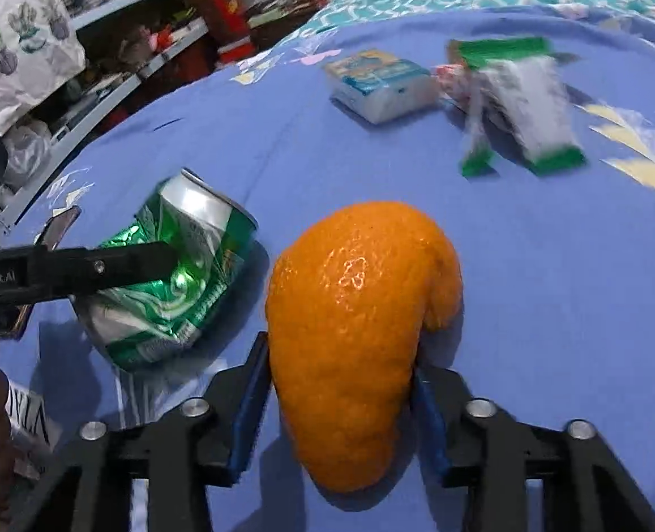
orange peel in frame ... True
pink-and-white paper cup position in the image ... Not visible
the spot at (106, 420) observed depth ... 149 millimeters
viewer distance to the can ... 149 millimeters
